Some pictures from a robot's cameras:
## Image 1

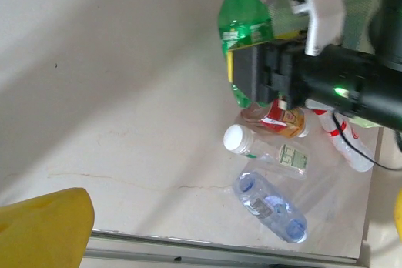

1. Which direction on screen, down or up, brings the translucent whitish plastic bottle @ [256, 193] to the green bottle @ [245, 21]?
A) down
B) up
B)
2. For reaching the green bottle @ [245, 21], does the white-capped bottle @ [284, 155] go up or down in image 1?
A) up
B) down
A)
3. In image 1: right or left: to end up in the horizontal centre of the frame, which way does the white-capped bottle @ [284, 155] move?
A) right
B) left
B)
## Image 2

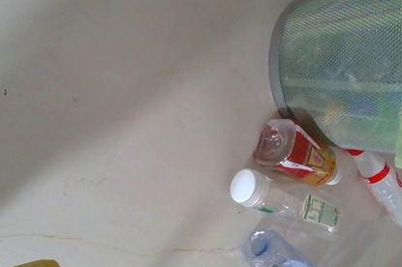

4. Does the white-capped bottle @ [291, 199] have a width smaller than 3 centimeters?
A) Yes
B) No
B)
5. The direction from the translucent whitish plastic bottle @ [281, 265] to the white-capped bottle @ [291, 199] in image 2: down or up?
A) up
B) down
A)
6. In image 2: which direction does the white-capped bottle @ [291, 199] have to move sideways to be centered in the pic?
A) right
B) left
B)
